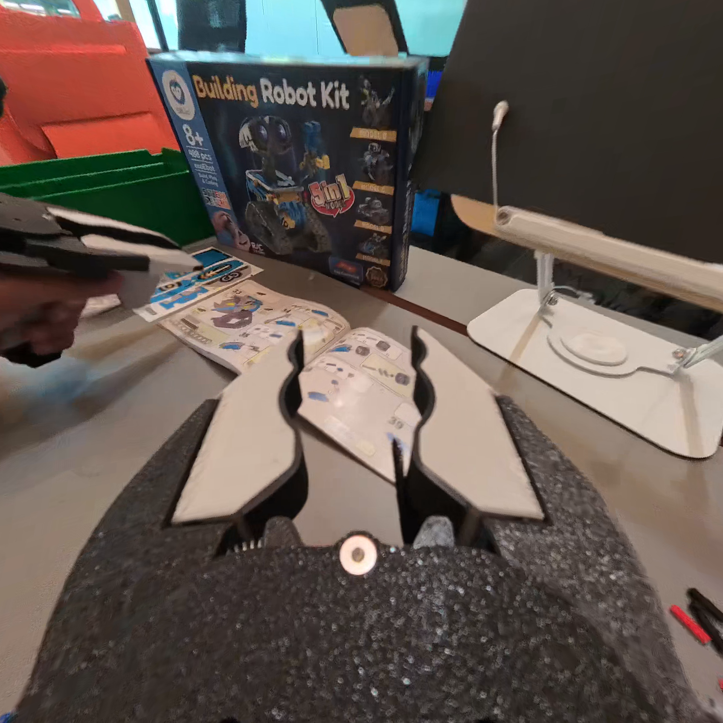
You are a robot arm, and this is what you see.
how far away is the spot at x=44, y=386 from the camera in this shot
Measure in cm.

28 cm

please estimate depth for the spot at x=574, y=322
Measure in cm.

36 cm

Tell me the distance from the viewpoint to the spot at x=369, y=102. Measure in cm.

27 cm

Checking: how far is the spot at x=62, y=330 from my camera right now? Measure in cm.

25 cm

